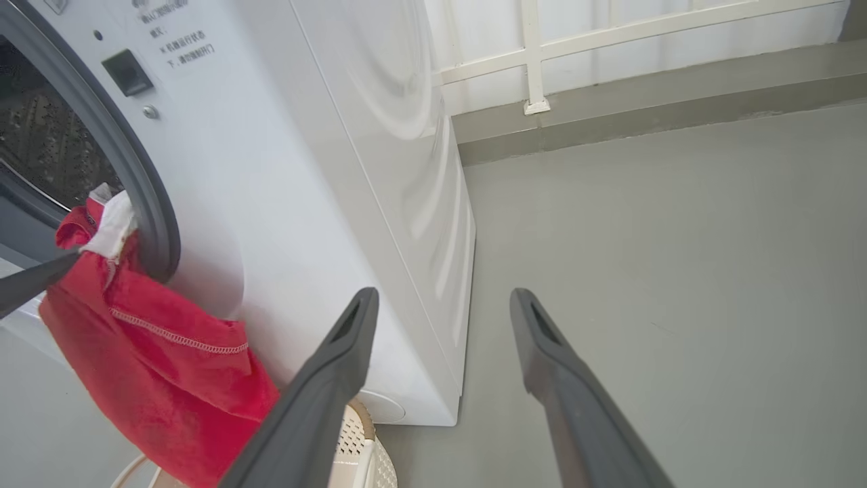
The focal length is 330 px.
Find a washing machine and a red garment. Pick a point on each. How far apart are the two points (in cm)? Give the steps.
Washing machine: at (305, 170), depth ≈ 17.2 cm
Red garment: at (156, 379), depth ≈ 24.8 cm
Offset in the image plane ≈ 20.6 cm
Depth offset = 24.8 - 17.2 = 7.6 cm
Straight-line distance = √(offset in the image plane² + depth offset²) = √(20.6² + 7.6²) = 22.0 cm
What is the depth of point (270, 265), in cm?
22.5
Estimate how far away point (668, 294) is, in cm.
43.3
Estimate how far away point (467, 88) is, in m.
0.84
